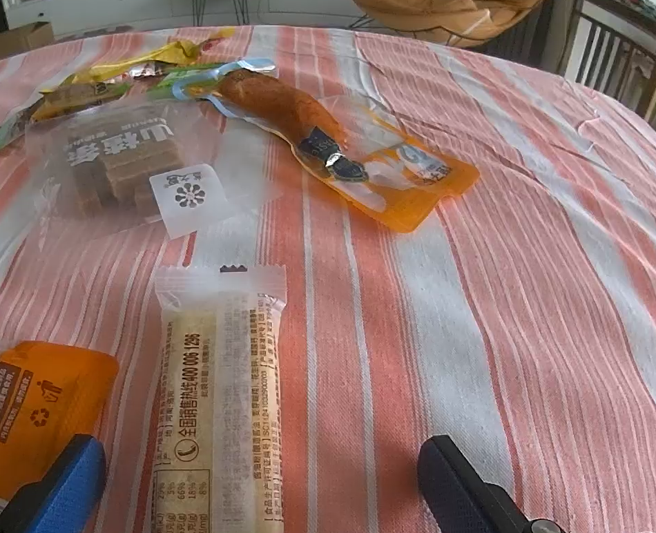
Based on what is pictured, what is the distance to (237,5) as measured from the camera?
213.2 cm

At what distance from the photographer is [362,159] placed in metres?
0.213

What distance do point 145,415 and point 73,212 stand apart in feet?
0.373

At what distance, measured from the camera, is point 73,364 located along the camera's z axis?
11.5 cm

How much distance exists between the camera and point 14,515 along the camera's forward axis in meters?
0.056

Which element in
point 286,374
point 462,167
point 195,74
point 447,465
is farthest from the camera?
point 195,74

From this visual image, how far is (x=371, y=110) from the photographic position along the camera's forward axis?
266mm

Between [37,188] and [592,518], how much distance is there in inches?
11.05

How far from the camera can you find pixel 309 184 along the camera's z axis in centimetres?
19.7

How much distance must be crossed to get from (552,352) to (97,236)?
0.189 meters

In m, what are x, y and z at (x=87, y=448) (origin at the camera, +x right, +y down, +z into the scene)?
(-0.059, 0.044, 0.087)

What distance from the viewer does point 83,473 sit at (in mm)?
81

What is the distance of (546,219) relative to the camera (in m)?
0.205

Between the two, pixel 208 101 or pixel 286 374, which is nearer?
pixel 286 374

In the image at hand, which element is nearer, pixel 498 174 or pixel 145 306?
pixel 145 306

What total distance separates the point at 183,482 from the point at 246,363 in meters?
0.039

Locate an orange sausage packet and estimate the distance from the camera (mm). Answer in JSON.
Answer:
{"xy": [346, 145], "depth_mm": 219}

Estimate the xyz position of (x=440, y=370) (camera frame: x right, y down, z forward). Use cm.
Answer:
(3.7, 3.3, 13.3)

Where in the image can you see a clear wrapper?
(222, 428)
